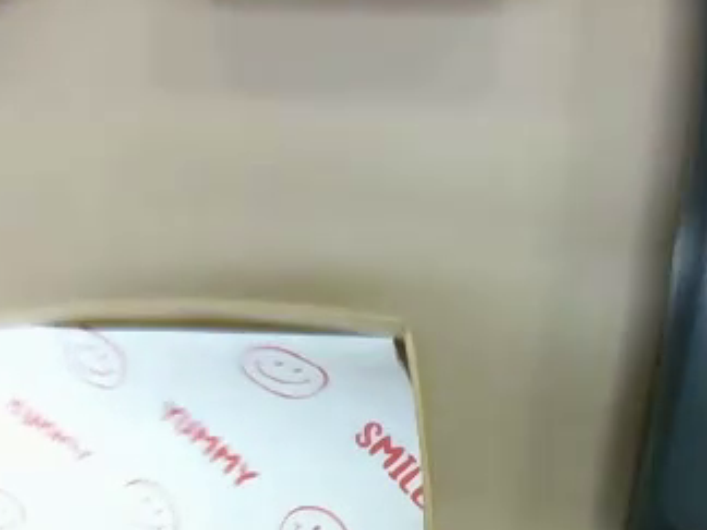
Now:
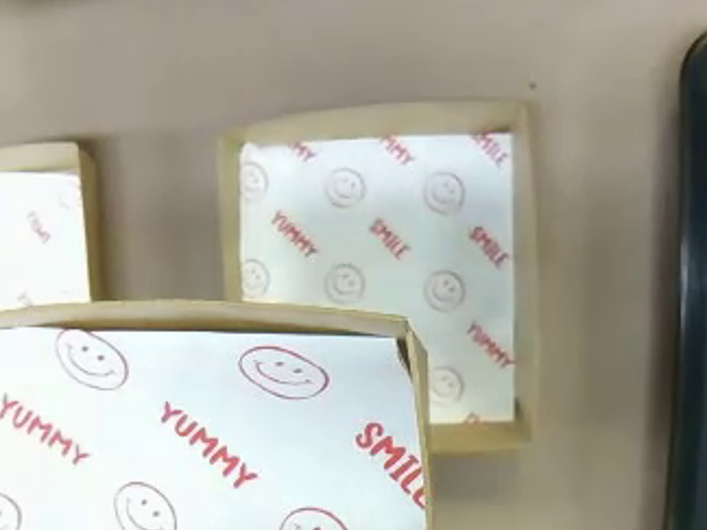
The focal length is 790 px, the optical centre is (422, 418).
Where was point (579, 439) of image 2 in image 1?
[573, 42]
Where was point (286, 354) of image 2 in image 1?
moved
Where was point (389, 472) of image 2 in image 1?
moved
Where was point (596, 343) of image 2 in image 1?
out of view
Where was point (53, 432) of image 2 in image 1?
moved
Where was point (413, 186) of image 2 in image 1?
out of view
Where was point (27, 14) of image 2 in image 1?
out of view
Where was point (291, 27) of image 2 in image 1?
out of view
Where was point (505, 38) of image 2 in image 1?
out of view
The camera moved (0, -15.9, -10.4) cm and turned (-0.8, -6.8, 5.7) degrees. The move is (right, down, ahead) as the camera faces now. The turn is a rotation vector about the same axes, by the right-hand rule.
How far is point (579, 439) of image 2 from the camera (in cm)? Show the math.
Match in image 1: (573, 42)
Lens distortion: too large to triangulate
Estimated depth: about 36.2 cm
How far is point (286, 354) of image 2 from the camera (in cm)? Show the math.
Match in image 1: it moved, so can't triangulate
Estimated depth: about 14.7 cm
